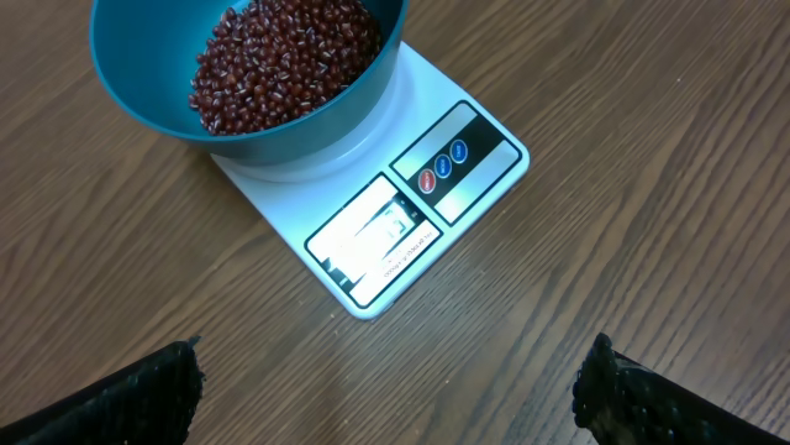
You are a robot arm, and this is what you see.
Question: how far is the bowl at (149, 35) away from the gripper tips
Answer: Approx. 0.246 m

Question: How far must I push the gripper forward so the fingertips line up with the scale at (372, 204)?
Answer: Approx. 0.159 m

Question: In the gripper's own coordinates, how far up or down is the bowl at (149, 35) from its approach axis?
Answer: Up by 0.069 m

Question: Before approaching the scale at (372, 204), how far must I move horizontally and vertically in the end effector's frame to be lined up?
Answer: Left by 0.015 m and down by 0.027 m

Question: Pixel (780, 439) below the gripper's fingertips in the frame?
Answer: Yes

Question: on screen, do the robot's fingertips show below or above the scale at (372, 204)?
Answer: Below

